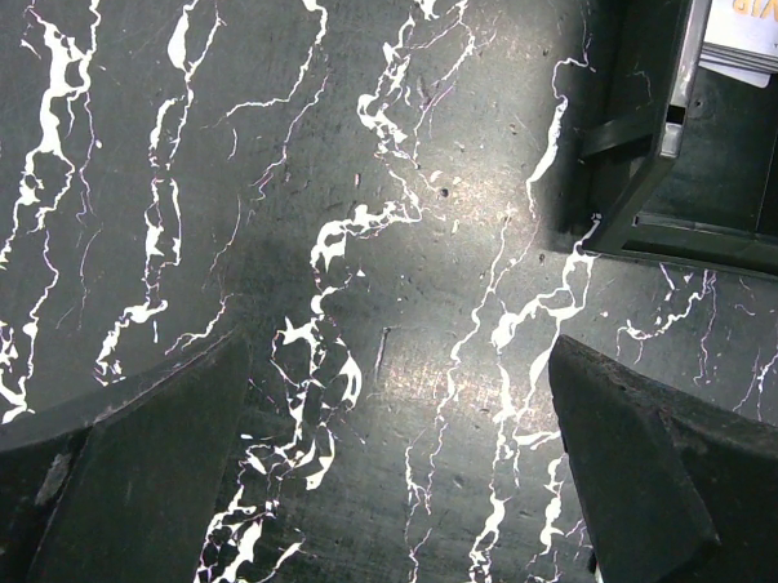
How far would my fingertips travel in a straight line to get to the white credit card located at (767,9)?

26.6 centimeters

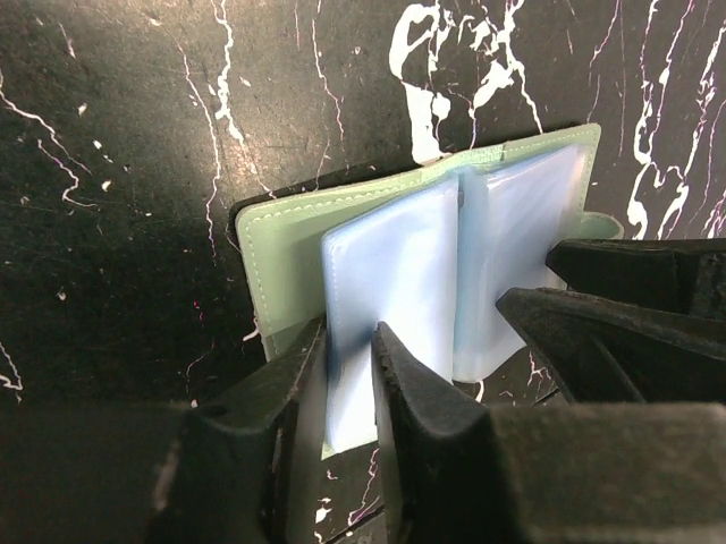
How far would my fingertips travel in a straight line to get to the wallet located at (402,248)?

3.3 centimeters

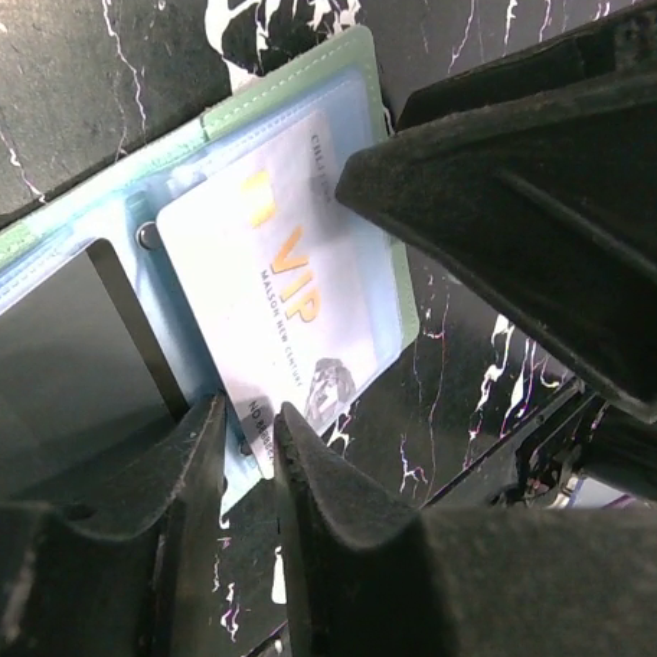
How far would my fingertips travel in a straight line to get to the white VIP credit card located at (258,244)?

4.5 centimeters

